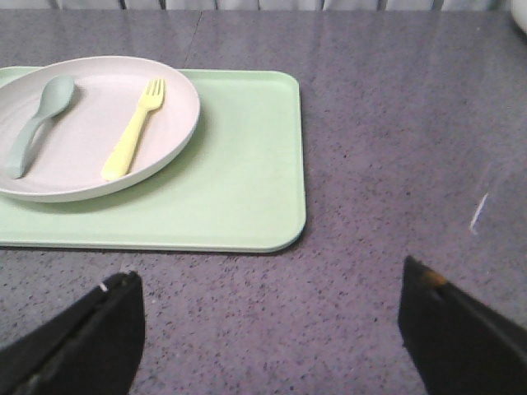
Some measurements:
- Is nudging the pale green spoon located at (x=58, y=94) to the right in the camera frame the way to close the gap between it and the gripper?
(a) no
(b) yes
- (b) yes
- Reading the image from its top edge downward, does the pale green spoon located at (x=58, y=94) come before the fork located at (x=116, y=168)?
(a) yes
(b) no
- (a) yes
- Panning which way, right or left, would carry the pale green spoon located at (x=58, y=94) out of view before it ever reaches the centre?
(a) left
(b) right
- (b) right
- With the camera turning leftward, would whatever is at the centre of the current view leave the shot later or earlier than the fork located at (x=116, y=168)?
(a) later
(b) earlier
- (b) earlier
